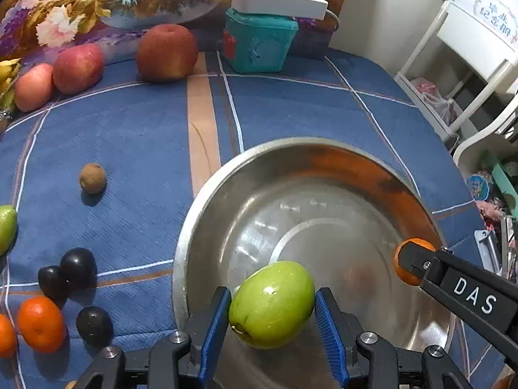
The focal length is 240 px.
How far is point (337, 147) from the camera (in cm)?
19.0
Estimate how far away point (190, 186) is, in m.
0.174
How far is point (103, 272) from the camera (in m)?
0.136
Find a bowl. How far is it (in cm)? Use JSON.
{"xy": [318, 203], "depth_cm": 20.0}
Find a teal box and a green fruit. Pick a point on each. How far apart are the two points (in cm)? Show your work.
Teal box: pixel (256, 40), depth ≈ 21.3 cm
Green fruit: pixel (271, 307), depth ≈ 10.2 cm
Gap in the image plane ≈ 26.1 cm
Depth gap = 21.3 - 10.2 = 11.1 cm
Straight-line distance = √(gap in the image plane² + depth gap²) = √(26.1² + 11.1²) = 28.4 cm
